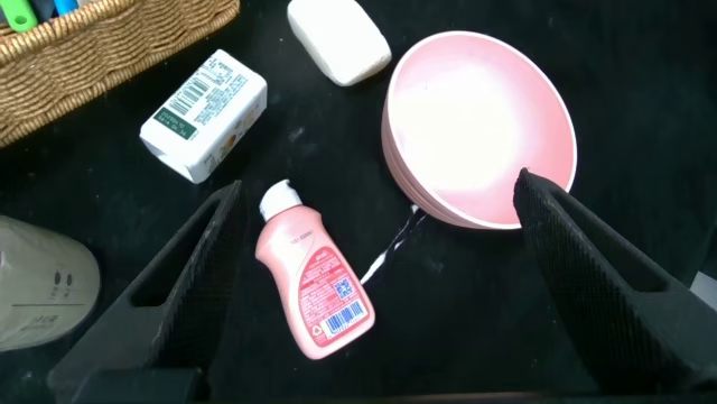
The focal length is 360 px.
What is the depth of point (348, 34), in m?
0.302
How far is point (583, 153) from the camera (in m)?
0.359
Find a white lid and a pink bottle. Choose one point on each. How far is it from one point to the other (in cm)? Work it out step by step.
White lid: pixel (280, 200), depth ≈ 24.5 cm
Pink bottle: pixel (329, 313), depth ≈ 22.5 cm
Offset in the image plane ≈ 7.8 cm
Depth offset = 24.5 − 22.5 = 2.0 cm
Distance = √(offset in the image plane² + depth offset²) = √(7.8² + 2.0²) = 8.1 cm
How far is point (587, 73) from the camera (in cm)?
39.4
